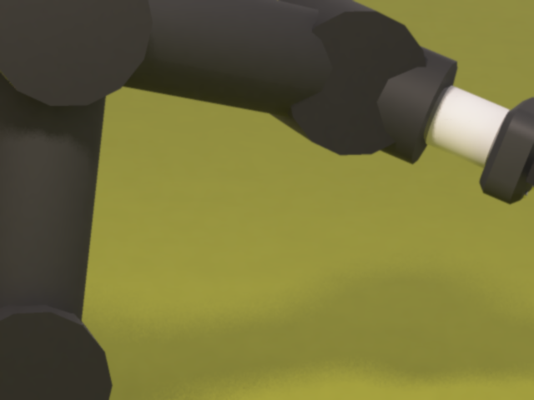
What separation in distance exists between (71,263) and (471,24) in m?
2.284

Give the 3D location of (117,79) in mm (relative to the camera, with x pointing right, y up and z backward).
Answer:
(-82, 66, -1263)

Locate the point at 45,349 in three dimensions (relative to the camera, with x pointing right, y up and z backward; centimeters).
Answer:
(-12.3, -8.3, -128.6)

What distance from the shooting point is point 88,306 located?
1.849m

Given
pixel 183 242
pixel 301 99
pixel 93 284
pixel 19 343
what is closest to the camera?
pixel 19 343

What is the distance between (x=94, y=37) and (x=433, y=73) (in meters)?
0.261

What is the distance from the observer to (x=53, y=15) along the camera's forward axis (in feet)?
4.087

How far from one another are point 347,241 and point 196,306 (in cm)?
27.8

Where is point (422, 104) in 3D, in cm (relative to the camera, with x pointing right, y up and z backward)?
(9.6, 5.9, -142.1)

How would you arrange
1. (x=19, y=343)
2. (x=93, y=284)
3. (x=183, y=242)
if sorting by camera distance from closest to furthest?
(x=19, y=343), (x=93, y=284), (x=183, y=242)

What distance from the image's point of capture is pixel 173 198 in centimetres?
224.9

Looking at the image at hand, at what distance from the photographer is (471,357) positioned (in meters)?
1.746

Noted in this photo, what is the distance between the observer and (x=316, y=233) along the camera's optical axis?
212.6 centimetres

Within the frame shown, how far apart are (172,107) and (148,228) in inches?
24.90

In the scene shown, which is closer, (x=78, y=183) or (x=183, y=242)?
(x=78, y=183)

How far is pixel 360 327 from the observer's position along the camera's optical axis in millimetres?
1817

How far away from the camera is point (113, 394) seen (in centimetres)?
162.2

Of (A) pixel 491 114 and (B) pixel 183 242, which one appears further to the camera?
(B) pixel 183 242

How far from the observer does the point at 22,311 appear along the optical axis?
50.45 inches

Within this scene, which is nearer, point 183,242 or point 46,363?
point 46,363

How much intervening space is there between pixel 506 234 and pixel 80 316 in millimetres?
894

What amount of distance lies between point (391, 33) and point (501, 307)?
52.3cm

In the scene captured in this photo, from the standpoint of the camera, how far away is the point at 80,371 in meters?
1.294
